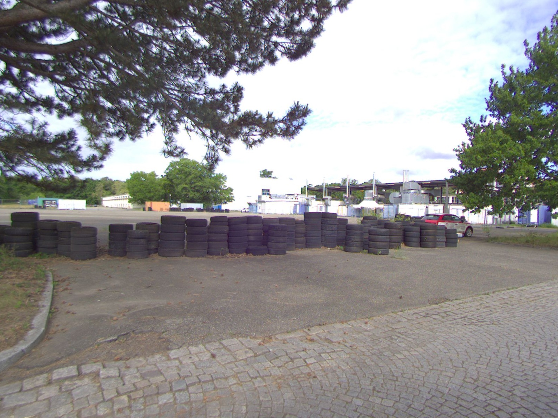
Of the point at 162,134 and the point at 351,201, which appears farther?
the point at 351,201

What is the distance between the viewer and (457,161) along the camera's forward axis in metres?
20.6

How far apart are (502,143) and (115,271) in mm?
17499

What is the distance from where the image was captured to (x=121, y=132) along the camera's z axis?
11.3m

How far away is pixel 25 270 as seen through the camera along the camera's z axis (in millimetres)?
6134

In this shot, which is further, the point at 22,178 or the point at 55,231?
the point at 22,178

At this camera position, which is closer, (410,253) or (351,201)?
(410,253)

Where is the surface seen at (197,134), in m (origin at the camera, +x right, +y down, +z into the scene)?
(-1.52, -1.34, 6.37)

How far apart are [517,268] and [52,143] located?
14.6 m

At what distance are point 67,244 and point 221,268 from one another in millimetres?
4479

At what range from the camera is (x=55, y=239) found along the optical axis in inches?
362

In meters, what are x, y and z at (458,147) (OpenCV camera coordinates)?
(9.59, -3.17, 18.71)

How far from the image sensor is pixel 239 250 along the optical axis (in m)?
10.8

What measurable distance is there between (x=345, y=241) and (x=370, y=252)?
1.04 meters

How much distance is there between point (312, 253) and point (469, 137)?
571 inches

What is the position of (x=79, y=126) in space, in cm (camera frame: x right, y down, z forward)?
(-340, -135, 575)

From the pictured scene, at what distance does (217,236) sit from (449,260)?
6.92m

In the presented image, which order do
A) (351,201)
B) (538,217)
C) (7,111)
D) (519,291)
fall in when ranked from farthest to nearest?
(351,201), (538,217), (519,291), (7,111)

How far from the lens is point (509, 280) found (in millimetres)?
7653

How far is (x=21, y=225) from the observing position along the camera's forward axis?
9.11m

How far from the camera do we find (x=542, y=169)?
17877mm

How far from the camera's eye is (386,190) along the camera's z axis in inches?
3019

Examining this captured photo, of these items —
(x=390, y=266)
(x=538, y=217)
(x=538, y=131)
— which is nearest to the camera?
(x=390, y=266)
